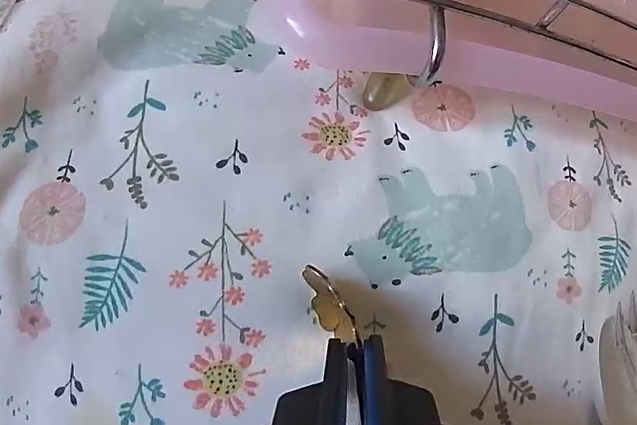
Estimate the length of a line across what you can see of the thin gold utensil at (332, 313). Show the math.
Real span ~ 2.5 cm
Endpoints: (303, 269), (351, 341)
Apparent span = sqrt((351 - 303)**2 + (341 - 269)**2) = 87 px
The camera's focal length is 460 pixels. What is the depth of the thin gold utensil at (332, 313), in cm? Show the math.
Depth = focal length * real span / apparent span = 460 * 2.5 / 87 = 13.2 cm
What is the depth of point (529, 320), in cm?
14.8
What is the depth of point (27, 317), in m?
0.11
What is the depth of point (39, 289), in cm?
11.1
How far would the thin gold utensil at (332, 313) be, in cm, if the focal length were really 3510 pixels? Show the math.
Depth = focal length * real span / apparent span = 3510 * 2.5 / 87 = 100.9 cm
